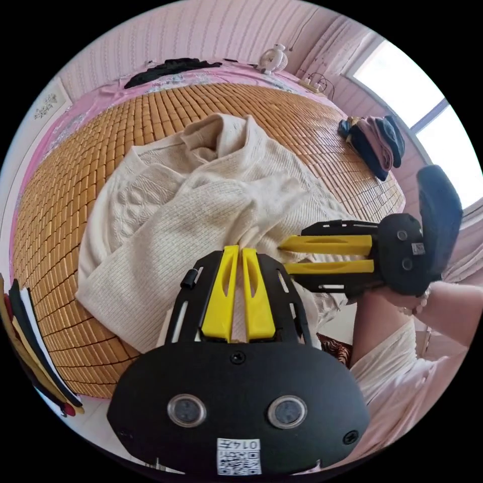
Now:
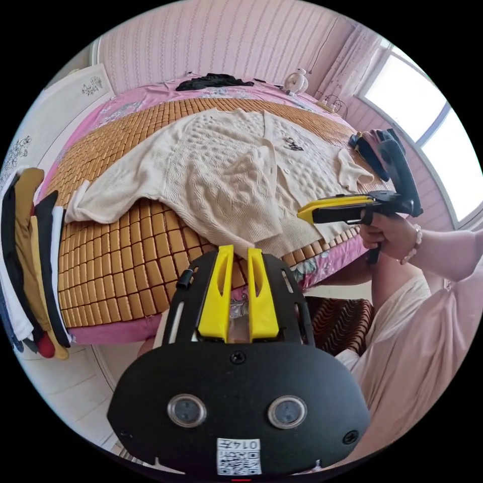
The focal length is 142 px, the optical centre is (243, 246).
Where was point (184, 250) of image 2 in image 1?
hidden
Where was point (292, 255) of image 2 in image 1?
hidden
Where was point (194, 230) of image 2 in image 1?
hidden
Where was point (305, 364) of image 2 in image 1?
on the gripper
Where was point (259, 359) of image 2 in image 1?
on the gripper
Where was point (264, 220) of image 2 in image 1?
hidden
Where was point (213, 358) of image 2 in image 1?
on the gripper
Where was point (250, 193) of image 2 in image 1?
hidden
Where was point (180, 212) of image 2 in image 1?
hidden
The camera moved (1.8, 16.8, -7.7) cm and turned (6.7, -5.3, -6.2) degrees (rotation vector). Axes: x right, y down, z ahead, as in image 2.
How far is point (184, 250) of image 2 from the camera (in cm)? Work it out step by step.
Match in image 1: hidden, so can't triangulate
Estimated depth ≈ 21.7 cm
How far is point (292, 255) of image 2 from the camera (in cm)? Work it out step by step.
Match in image 1: hidden, so can't triangulate
Estimated depth ≈ 24.9 cm
